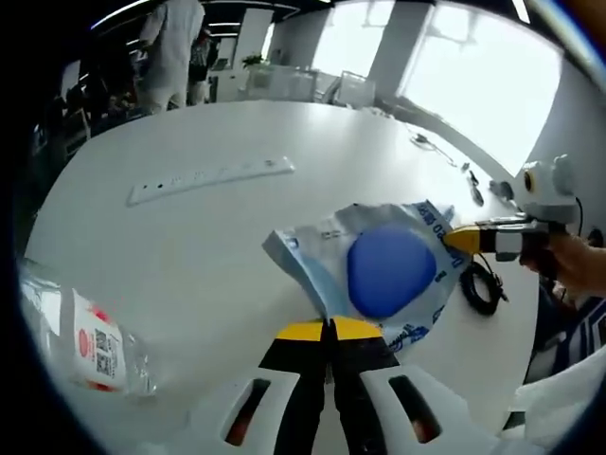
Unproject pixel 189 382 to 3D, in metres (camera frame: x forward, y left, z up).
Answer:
(0.104, 0.111, -0.123)

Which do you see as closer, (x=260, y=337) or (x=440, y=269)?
(x=260, y=337)

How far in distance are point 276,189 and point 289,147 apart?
0.164m

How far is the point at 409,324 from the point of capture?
0.138 meters

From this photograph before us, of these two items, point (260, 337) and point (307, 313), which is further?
point (307, 313)

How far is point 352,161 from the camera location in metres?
0.431

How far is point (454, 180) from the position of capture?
596 millimetres

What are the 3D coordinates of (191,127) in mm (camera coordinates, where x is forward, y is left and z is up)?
(400, 354, 287)

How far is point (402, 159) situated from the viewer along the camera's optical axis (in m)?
0.546

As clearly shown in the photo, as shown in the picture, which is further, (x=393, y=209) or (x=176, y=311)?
(x=393, y=209)

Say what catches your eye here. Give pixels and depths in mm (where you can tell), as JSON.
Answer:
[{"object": "coiled black cable", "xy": [484, 287]}, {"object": "red label", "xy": [90, 345]}, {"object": "tabletop", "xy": [190, 256], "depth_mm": 184}, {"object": "white power strip", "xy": [210, 178], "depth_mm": 277}, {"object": "white-and-blue pouch", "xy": [383, 270], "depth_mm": 154}]

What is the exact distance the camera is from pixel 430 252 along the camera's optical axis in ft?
0.602

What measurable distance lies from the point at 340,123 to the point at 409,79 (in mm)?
2202

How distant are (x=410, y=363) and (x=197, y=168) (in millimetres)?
416

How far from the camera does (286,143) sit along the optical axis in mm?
415

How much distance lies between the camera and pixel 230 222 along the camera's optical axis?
23.0 centimetres

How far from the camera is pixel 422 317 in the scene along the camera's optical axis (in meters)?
0.145

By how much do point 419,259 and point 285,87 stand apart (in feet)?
6.302
